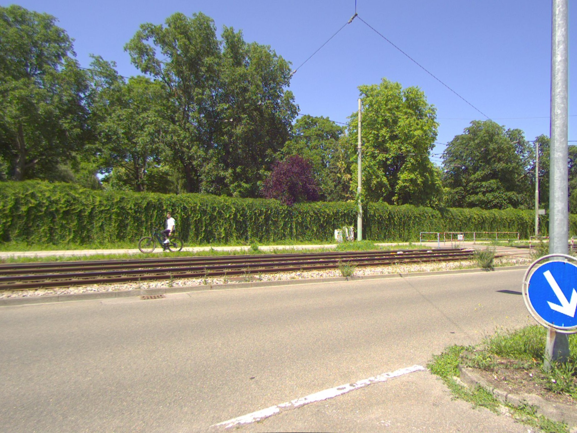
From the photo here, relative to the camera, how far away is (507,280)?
359 inches

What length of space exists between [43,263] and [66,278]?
4613mm

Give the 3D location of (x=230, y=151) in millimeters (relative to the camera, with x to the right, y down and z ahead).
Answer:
(-4849, -5262, 30236)

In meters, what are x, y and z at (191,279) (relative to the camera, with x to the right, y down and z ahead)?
(-2.41, 1.51, 8.89)

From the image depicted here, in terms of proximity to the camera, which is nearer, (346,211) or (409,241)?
(409,241)

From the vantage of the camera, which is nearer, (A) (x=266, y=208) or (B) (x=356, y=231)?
(A) (x=266, y=208)

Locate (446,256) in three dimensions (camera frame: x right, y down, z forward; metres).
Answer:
(7.19, 1.74, 15.93)

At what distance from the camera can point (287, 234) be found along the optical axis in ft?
78.1

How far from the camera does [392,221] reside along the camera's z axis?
94.7 feet

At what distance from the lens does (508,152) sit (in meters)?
40.5

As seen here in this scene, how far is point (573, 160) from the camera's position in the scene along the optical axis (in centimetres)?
5601

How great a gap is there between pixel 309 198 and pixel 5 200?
681 inches

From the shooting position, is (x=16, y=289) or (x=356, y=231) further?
(x=356, y=231)

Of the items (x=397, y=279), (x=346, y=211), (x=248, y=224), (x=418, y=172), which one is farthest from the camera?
(x=418, y=172)

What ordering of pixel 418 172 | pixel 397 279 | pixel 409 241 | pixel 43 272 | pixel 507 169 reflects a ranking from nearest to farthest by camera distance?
pixel 397 279 → pixel 43 272 → pixel 409 241 → pixel 418 172 → pixel 507 169

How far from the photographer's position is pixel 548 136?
39311 mm

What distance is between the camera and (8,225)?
16.7 meters

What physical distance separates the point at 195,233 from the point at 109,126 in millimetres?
9625

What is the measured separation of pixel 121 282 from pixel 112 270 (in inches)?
89.2

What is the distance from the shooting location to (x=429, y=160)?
34.1 m

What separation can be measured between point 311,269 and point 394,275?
267 centimetres

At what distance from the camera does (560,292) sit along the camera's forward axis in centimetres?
765

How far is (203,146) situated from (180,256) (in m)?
14.0
